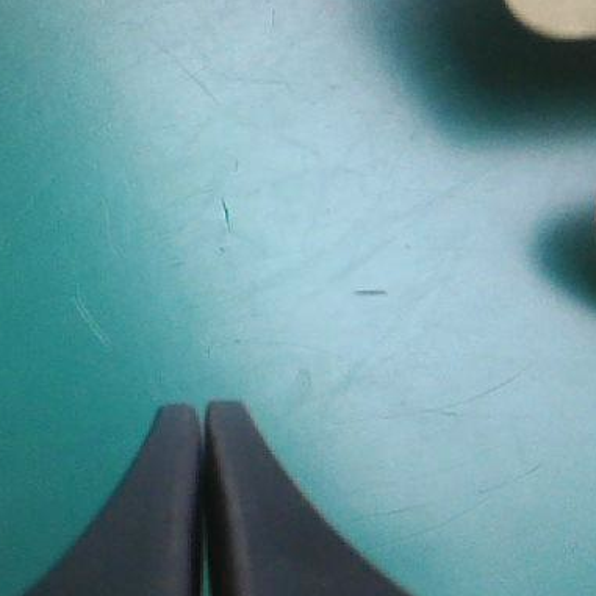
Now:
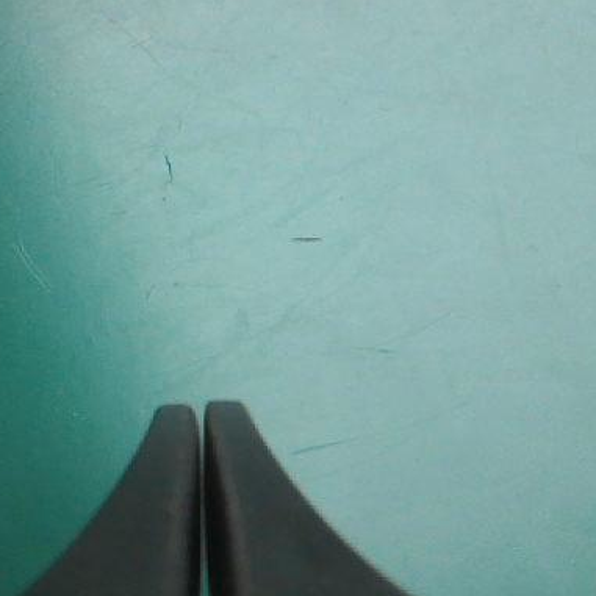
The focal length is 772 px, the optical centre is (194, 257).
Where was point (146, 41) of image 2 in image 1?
[199, 73]
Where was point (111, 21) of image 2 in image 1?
[163, 50]
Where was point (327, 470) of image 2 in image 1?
[392, 537]
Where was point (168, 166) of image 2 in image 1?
[225, 213]
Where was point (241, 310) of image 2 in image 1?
[303, 369]
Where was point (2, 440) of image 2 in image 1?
[68, 503]
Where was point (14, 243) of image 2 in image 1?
[72, 298]
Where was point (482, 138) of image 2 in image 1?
[559, 178]
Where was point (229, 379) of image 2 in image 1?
[291, 442]
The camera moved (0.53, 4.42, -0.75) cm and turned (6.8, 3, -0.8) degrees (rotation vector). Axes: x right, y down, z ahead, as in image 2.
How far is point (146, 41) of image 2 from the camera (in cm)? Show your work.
In image 1: (199, 73)
Lens distortion: small
Corrected for the turn = (199, 73) rotated by (-6.8, -3, 0.8) degrees = (161, 167)
Disparity in y = 167 - 41 = 126 px
Pixels from centre = 167 - 257 = -90 px
Depth = (focal length * move down - pixels from centre * move ahead) / disparity = (772 * 4.42 - (-90) * (-0.75)) / 126 = (3412.24 - 67.5) / 126 = 3344.74 / 126 = 26.5 cm
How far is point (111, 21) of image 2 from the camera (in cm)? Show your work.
In image 1: (163, 50)
Lens distortion: small
Corrected for the turn = (163, 50) rotated by (-6.8, -3, 0.8) degrees = (126, 144)
Disparity in y = 144 - 21 = 123 px
Pixels from centre = 144 - 257 = -113 px
Depth = (focal length * move down - pixels from centre * move ahead) / disparity = (772 * 4.42 - (-113) * (-0.75)) / 123 = (3412.24 - 84.75) / 123 = 3327.49 / 123 = 27.1 cm
